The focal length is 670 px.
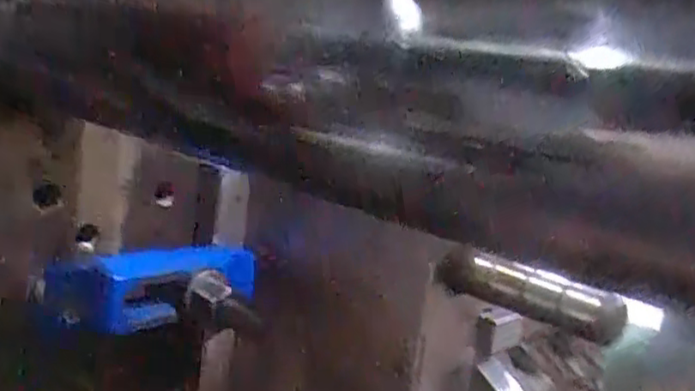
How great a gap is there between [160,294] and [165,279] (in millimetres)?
10

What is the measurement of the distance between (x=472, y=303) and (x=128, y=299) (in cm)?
20.5

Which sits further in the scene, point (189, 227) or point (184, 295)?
point (189, 227)

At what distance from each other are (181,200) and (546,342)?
26.2 centimetres

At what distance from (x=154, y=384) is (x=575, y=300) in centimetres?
27.1

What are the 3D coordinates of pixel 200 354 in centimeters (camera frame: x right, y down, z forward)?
(-9.3, 10.1, 42.5)

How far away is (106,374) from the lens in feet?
1.412

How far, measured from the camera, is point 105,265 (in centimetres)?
39.4

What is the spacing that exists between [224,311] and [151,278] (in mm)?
47

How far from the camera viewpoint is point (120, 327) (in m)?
0.416

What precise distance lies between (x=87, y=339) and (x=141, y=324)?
0.123 feet

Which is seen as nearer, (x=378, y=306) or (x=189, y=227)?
(x=378, y=306)

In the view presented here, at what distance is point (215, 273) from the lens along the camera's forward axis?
15.49 inches

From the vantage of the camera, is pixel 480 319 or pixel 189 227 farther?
pixel 189 227

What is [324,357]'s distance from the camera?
0.422 meters

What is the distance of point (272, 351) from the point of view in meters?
0.423

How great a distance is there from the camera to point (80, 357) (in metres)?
0.425

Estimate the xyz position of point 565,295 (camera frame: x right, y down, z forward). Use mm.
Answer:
(105, 48, 320)

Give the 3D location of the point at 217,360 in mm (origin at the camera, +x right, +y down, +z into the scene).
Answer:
(-82, 105, 426)

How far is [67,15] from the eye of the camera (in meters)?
0.246

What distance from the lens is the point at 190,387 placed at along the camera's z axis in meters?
0.437
